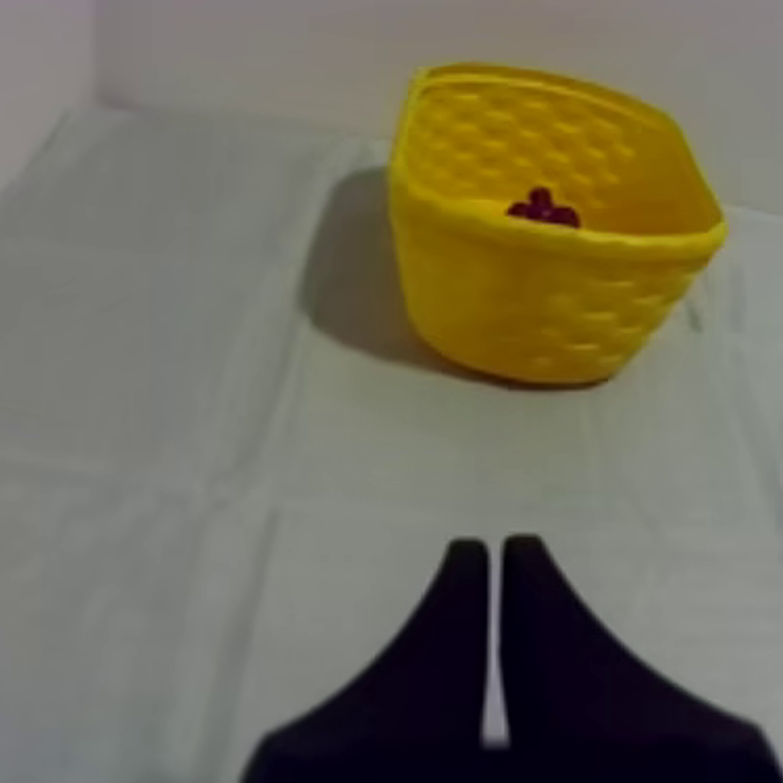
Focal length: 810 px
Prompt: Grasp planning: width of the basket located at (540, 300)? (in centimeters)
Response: 17.1 cm or so.

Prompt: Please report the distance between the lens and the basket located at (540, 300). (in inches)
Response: Estimated at 16.5 in.

